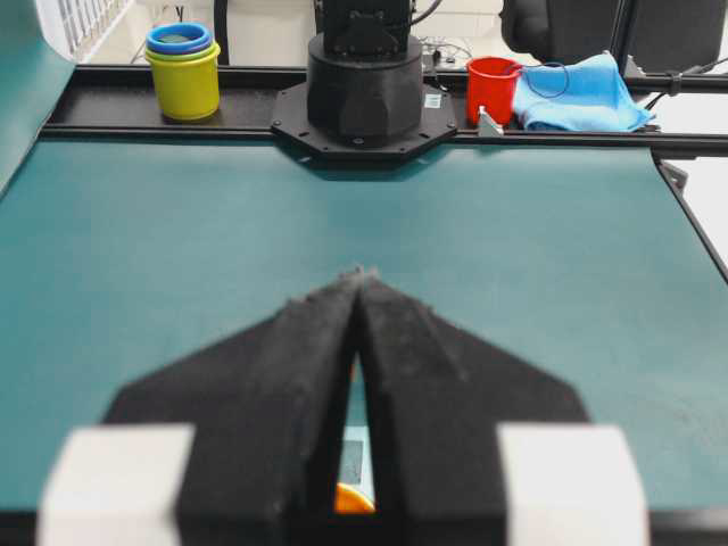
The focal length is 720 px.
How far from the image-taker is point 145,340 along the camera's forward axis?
0.55 metres

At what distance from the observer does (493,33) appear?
2.72 meters

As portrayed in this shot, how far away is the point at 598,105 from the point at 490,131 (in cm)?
16.3

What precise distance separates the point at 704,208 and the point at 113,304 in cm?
57.6

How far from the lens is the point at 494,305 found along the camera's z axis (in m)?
0.59

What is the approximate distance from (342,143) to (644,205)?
31.7 cm

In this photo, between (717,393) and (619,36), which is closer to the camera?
(717,393)

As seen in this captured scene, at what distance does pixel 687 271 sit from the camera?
2.082 feet

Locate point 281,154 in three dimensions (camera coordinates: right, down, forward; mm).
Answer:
(-79, -130, 828)

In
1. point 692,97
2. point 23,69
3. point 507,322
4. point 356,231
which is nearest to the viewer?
point 507,322

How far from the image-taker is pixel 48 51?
0.87m

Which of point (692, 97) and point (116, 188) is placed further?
point (692, 97)

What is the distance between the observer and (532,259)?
25.49 inches

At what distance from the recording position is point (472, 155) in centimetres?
83.4

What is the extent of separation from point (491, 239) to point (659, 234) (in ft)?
0.53

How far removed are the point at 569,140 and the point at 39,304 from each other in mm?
595

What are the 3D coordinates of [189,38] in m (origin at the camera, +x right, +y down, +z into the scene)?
(-0.196, -0.278, 0.875)

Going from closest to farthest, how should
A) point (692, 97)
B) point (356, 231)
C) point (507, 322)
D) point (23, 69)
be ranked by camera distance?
point (507, 322) → point (356, 231) → point (23, 69) → point (692, 97)

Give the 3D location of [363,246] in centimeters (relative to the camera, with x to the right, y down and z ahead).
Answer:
(1.1, -2.0, 66.4)

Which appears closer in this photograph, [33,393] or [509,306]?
[33,393]

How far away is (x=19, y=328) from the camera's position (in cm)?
55.9

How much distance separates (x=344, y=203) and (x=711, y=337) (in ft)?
1.17

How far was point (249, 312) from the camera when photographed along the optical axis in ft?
1.89
